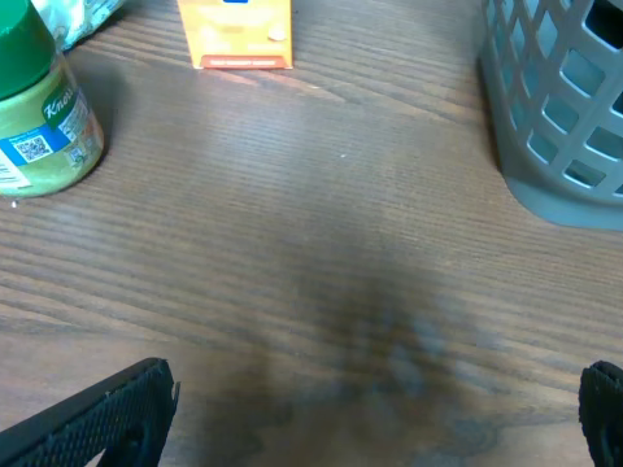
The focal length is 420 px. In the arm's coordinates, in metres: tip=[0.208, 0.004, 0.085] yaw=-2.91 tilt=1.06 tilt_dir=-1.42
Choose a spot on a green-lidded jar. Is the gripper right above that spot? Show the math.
Green-lidded jar: pixel (30, 138)
Where the gripper would land: (340, 445)
Gap right in the image ≈ -0.151 m
Gap up in the image ≈ 0.117 m
Image right, in the arm's axes = (cos(yaw), sin(yaw)) = (cos(-2.91), sin(-2.91)) = (-0.973, -0.230)
Image up, in the arm's axes = (-sin(yaw), cos(yaw)) = (0.230, -0.973)
Move = gap right × image right + gap up × image up = -0.151 × (-0.973, -0.230) + 0.117 × (0.230, -0.973) = (0.174, -0.079) m
Goal = tip + move = (0.208, 0.004) + (0.174, -0.079) = (0.382, -0.075) m
Length of the move = √(0.174² + (-0.079)²) = 0.191 m
Lined up (within 0.02 m)? 0.191 ≥ 0.02, so no
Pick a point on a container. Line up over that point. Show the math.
Container: pixel (613, 162)
Where the gripper would land: (340, 445)
Gap right in the image ≈ 0.131 m
Gap up in the image ≈ 0.127 m
Image right, in the arm's axes = (cos(yaw), sin(yaw)) = (cos(-2.91), sin(-2.91)) = (-0.973, -0.230)
Image up, in the arm's axes = (-sin(yaw), cos(yaw)) = (0.230, -0.973)
Move = gap right × image right + gap up × image up = 0.131 × (-0.973, -0.230) + 0.127 × (0.230, -0.973) = (-0.098, -0.154) m
Goal = tip + move = (0.208, 0.004) + (-0.098, -0.154) = (0.110, -0.150) m
Length of the move = √((-0.098)² + (-0.154)²) = 0.183 m
Lined up before the move (within 0.02 m)? 0.183 ≥ 0.02, so no
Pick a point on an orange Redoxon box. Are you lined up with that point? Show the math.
Orange Redoxon box: pixel (238, 30)
Where the gripper would land: (340, 445)
Gap right in the image ≈ -0.081 m
Gap up in the image ≈ 0.234 m
Image right, in the arm's axes = (cos(yaw), sin(yaw)) = (cos(-2.91), sin(-2.91)) = (-0.973, -0.230)
Image up, in the arm's axes = (-sin(yaw), cos(yaw)) = (0.230, -0.973)
Move = gap right × image right + gap up × image up = -0.081 × (-0.973, -0.230) + 0.234 × (0.230, -0.973) = (0.133, -0.209) m
Goal = tip + move = (0.208, 0.004) + (0.133, -0.209) = (0.341, -0.205) m
Length of the move = √(0.133² + (-0.209)²) = 0.248 m
Lined up (within 0.02 m)? 0.248 ≥ 0.02, so no
